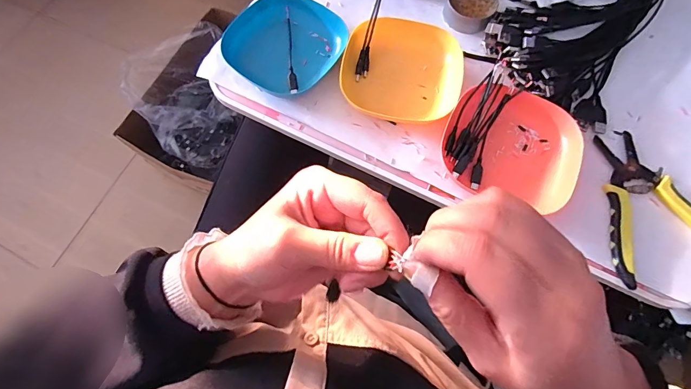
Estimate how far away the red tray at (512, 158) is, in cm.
41.9
